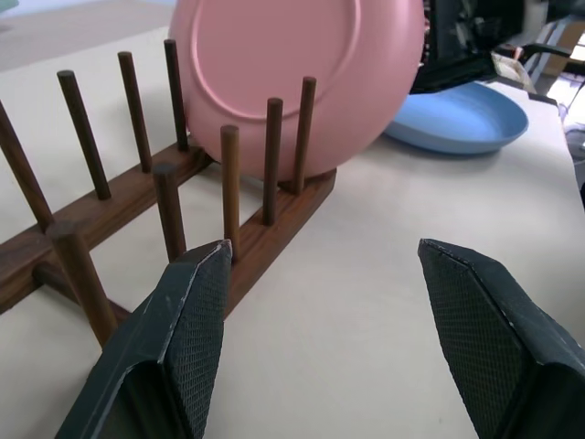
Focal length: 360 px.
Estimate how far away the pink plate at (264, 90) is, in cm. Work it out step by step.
Real size ≈ 15.6 cm
Opposite edges: (183, 90), (409, 90)
Apparent size = 409 - 183 = 226 px
Depth = focal length × real size / apparent size = 360 × 15.6 / 226 = 24.8 cm
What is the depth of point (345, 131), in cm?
23.2
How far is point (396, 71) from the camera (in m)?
0.221
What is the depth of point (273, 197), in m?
0.220
